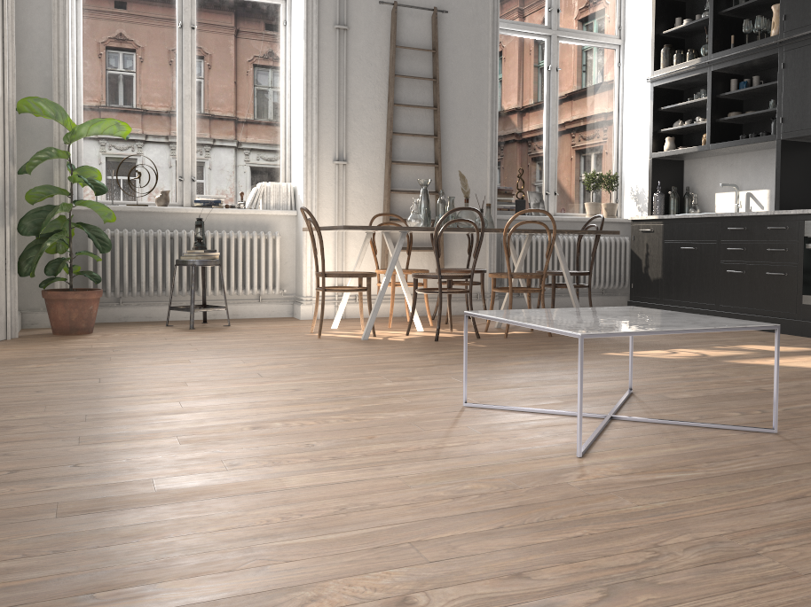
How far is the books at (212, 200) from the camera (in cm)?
670.2
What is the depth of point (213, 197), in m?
6.718
